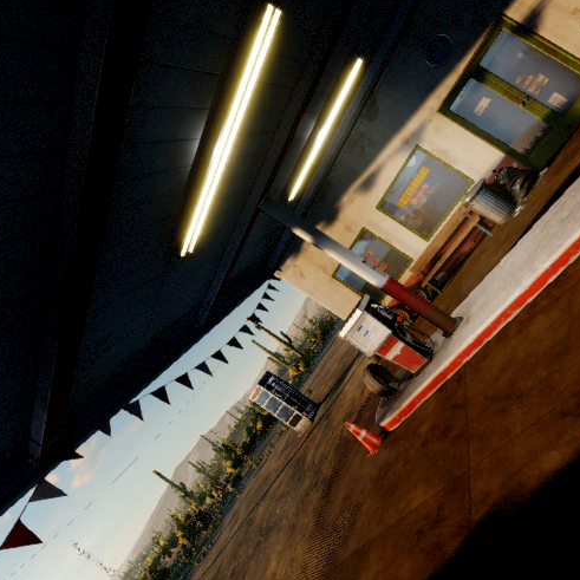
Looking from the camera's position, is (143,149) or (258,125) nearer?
(143,149)

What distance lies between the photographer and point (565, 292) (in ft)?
14.1

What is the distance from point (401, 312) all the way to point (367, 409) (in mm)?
2987

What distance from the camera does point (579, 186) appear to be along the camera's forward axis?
16.9 ft

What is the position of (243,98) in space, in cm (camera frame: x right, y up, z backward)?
(-48, 202, -408)

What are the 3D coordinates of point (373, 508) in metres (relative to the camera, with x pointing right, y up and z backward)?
(1.22, -3.17, -5.36)

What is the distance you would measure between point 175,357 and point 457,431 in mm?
5010

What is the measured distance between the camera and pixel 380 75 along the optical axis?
8323 millimetres

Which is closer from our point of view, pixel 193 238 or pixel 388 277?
pixel 193 238

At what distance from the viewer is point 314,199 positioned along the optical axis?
1003 cm

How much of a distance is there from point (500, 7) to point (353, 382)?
10.2 m

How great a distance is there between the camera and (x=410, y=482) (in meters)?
4.80

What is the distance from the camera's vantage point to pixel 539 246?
513 cm

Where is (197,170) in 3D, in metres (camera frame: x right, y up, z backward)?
(-1.04, 1.35, -4.38)

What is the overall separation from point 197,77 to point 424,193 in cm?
690

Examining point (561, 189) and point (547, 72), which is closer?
point (561, 189)

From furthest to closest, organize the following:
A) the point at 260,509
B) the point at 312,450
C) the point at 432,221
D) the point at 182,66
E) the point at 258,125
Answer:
the point at 260,509
the point at 312,450
the point at 432,221
the point at 258,125
the point at 182,66

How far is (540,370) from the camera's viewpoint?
3762 mm

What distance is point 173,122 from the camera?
3578 millimetres

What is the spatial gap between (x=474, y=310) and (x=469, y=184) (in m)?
4.01

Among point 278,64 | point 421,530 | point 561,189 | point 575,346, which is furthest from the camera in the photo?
point 561,189

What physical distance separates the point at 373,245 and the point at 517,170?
142 inches

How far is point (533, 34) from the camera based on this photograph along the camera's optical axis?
283 inches
